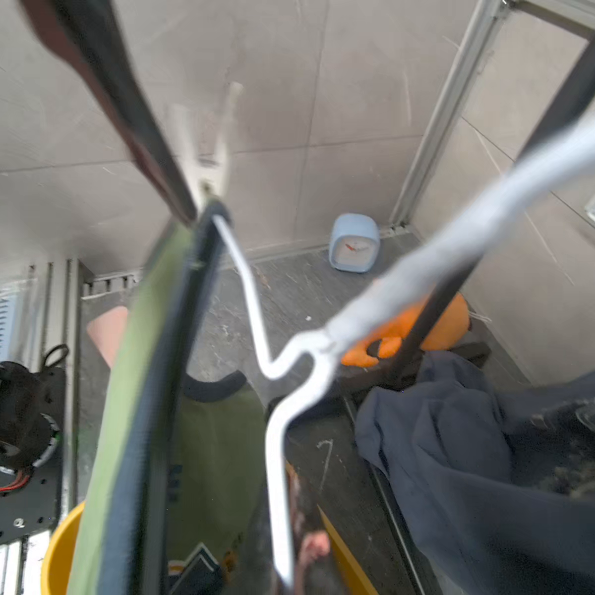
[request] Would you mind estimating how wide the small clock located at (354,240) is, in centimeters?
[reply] 9 centimeters.
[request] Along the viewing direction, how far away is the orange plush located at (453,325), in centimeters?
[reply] 53 centimeters.
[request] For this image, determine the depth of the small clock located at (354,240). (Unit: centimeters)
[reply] 62 centimeters.
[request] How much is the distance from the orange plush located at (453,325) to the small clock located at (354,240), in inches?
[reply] 9 inches.
